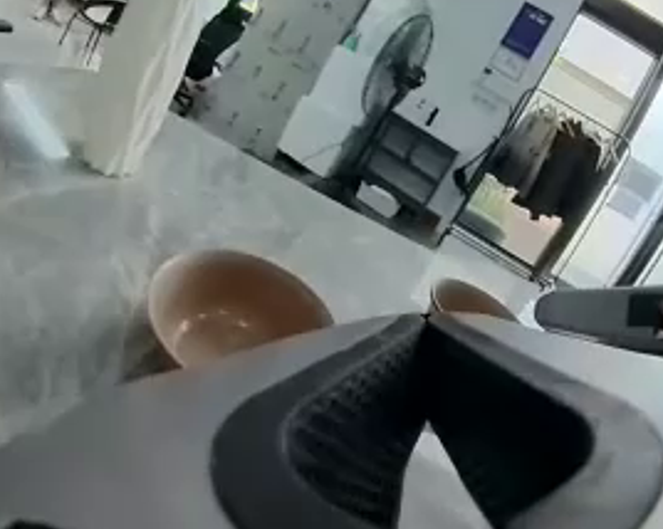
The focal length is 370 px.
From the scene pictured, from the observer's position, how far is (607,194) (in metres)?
2.828

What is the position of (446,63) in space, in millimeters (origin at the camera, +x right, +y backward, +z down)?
(936, -2719, -1670)

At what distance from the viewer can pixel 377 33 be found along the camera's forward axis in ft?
8.562

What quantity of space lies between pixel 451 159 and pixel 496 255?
1098 millimetres

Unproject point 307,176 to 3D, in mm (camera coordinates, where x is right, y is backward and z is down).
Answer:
(-194, -2884, -663)

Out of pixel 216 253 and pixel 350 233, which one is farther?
pixel 350 233

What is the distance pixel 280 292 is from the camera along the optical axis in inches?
11.28

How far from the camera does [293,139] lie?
115.36 inches

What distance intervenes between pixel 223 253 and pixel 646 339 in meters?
0.270

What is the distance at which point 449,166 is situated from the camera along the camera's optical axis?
2901 millimetres

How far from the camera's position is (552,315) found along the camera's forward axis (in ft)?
0.706

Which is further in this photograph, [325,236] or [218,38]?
[218,38]

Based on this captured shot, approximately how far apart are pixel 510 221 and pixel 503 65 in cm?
147.7

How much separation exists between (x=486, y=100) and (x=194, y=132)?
113.03 inches

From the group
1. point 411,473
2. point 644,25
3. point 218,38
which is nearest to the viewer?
point 411,473

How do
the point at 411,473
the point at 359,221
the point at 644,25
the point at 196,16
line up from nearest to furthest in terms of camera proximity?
the point at 411,473
the point at 196,16
the point at 359,221
the point at 644,25

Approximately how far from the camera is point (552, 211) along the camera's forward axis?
8.447ft

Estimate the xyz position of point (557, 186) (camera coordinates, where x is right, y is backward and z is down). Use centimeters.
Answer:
(171.4, -249.0, -51.5)

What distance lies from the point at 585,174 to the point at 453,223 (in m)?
1.285

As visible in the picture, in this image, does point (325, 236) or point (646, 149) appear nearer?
point (325, 236)

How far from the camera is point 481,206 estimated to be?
3.316 m

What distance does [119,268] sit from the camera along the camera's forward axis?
10.93 inches

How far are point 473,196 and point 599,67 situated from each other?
171.6cm
